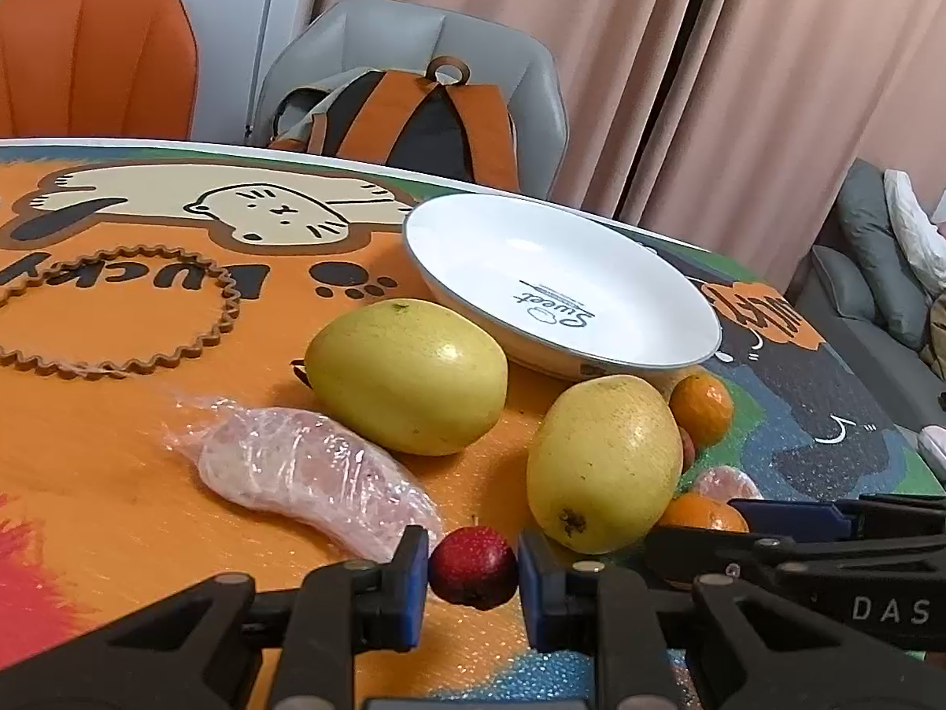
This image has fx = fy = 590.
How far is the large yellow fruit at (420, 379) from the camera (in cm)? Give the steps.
True span ~ 7.9 cm
Edges: (318, 333), (498, 415)
Apparent span = sqrt((498 - 318)**2 + (415 - 333)**2) = 198 px
Distance from the camera = focal length * true span / apparent span = 590 * 7.9 / 198 = 23.5 cm
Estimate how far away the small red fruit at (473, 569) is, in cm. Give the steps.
True span ~ 1.9 cm
Edges: (473, 526), (473, 606)
Apparent span = 606 - 526 = 80 px
Distance from the camera = focal length * true span / apparent span = 590 * 1.9 / 80 = 14.0 cm
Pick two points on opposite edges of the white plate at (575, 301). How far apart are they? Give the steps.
True span ~ 19.1 cm
Edges: (403, 226), (707, 356)
Apparent span = sqrt((707 - 403)**2 + (356 - 226)**2) = 331 px
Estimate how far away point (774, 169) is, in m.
1.66
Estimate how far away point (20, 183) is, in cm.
34.7
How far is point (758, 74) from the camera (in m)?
1.42
